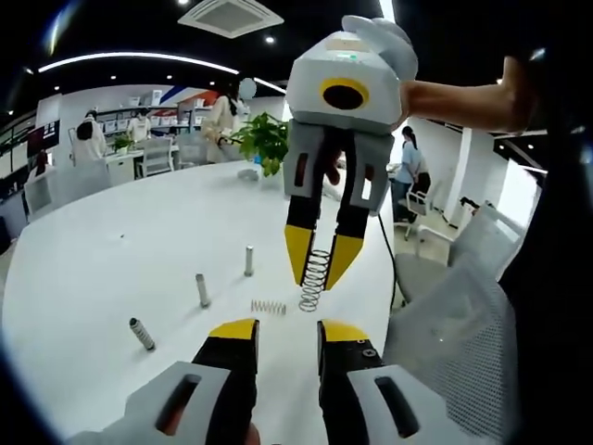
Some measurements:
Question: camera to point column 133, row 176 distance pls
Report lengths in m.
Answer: 1.980 m

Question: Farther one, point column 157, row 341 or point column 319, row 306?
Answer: Point column 319, row 306

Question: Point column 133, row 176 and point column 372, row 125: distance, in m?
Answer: 2.987 m

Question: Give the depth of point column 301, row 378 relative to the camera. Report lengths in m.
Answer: 0.180 m

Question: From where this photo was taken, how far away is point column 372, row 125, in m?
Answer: 0.113 m

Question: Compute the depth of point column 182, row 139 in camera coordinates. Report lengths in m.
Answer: 2.099 m

